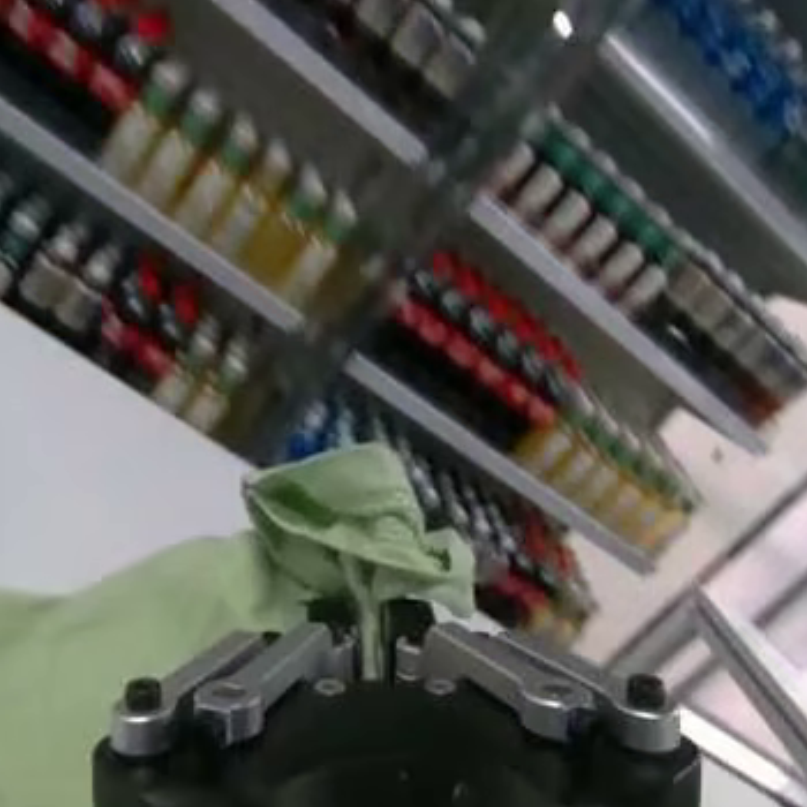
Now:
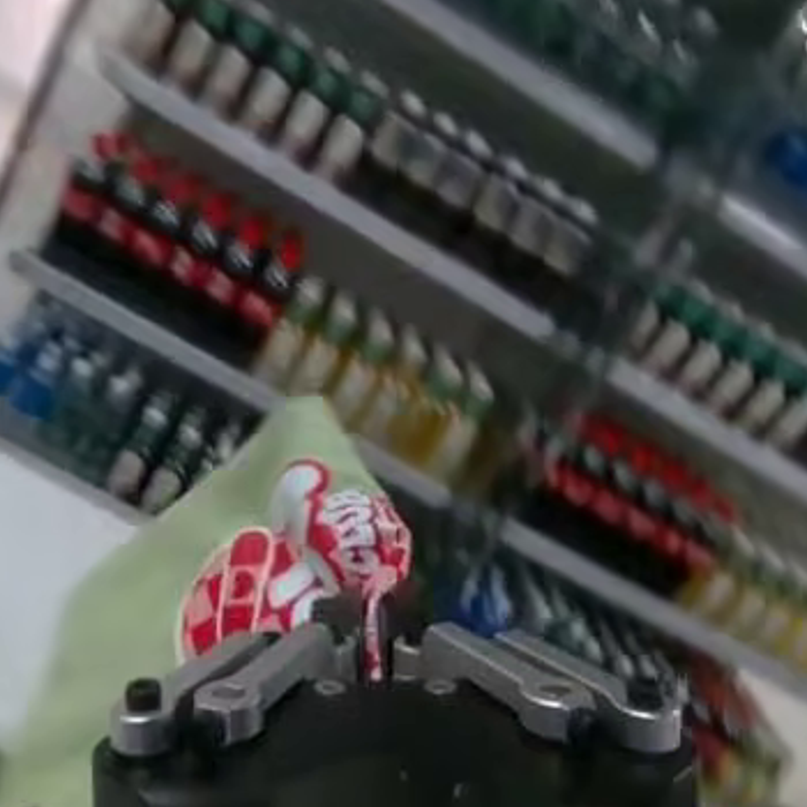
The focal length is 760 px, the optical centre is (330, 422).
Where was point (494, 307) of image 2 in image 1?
[366, 121]
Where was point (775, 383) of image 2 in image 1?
[637, 247]
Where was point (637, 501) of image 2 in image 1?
[489, 350]
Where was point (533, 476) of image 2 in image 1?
[384, 306]
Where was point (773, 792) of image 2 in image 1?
[578, 637]
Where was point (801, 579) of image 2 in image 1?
[631, 445]
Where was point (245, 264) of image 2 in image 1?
[95, 29]
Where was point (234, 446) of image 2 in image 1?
[78, 248]
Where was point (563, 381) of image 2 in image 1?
[426, 206]
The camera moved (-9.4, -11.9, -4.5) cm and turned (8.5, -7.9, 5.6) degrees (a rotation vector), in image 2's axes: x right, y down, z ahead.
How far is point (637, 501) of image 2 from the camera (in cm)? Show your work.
Match in image 1: (489, 350)
Lens distortion: small
With the camera's turn undone = (489, 350) rotated by (-8.5, 7.9, -5.6) degrees = (599, 441)
Disparity in y = 441 - 501 = -60 px
Pixels from centre = 441 - 422 = 19 px
Depth = (focal length * move down - pixels from centre * move ahead) / disparity = (760 * (-11.9) - 19 * (-4.5)) / (-60) = (-9044 - (-85.5)) / (-60) = -8958.5 / (-60) = 149.3 cm
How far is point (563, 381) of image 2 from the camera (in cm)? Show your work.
Match in image 1: (426, 206)
Lens distortion: small
With the camera's turn undone = (426, 206) rotated by (-8.5, 7.9, -5.6) degrees = (514, 307)
Disparity in y = 307 - 381 = -74 px
Pixels from centre = 307 - 422 = -115 px
Depth = (focal length * move down - pixels from centre * move ahead) / disparity = (760 * (-11.9) - (-115) * (-4.5)) / (-74) = (-9044 - 517.5) / (-74) = -9561.5 / (-74) = 129.2 cm
